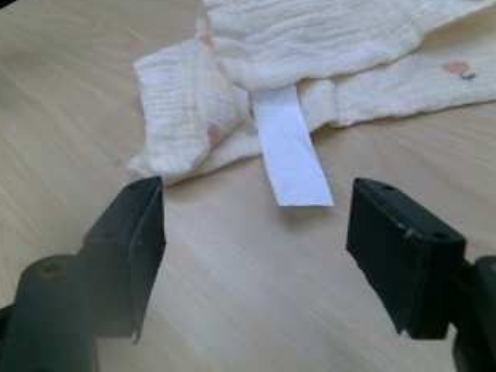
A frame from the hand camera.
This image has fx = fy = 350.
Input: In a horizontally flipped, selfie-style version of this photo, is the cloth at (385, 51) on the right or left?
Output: Left
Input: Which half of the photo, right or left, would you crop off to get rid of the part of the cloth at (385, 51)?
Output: Right
